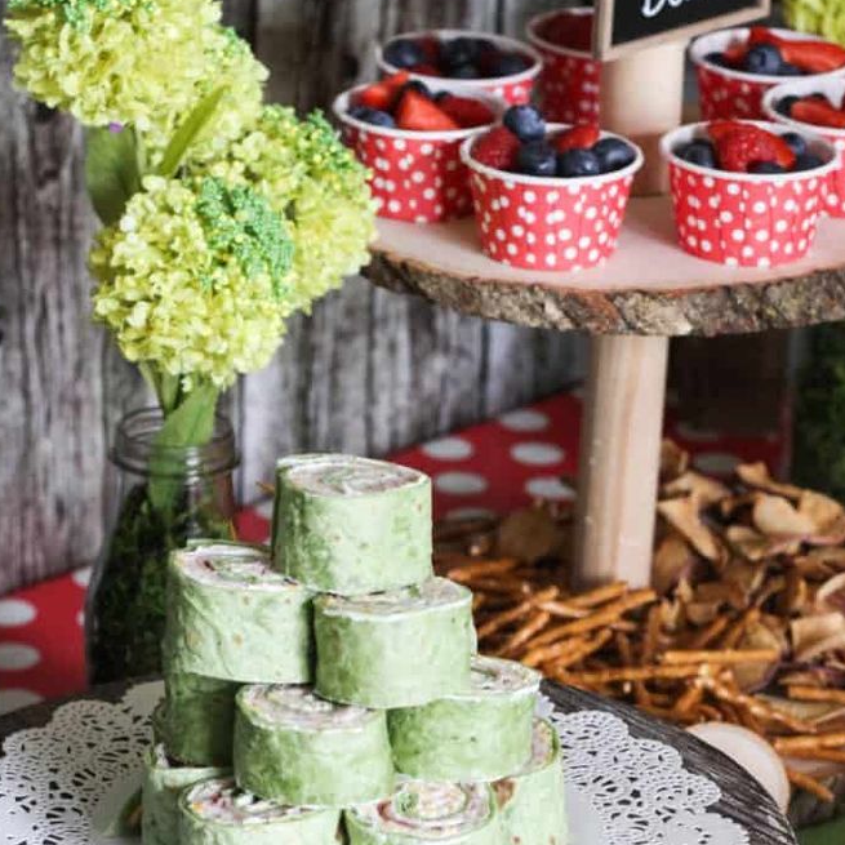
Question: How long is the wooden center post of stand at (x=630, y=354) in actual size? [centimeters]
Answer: 30.5

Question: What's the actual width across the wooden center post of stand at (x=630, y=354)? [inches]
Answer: 1.6

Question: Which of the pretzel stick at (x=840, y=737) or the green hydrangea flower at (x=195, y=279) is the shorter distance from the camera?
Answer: green hydrangea flower

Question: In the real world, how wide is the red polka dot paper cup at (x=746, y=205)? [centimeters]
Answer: 7.7

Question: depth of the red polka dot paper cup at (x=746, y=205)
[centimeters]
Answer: 174.0

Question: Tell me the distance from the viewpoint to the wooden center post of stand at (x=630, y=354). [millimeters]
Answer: 1890

